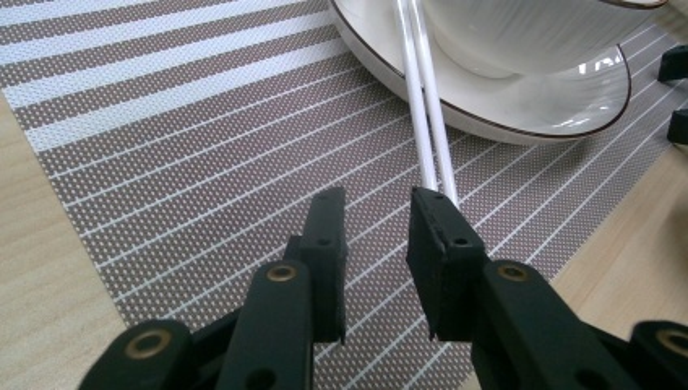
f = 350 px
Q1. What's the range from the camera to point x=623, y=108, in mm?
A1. 177 millimeters

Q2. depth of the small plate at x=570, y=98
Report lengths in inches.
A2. 7.9 inches

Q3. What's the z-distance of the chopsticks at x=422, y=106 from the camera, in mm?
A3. 141 millimeters

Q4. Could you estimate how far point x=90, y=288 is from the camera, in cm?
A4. 10.9 centimeters

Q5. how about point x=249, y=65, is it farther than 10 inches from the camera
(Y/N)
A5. N

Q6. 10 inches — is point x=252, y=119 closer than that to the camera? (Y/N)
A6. Y

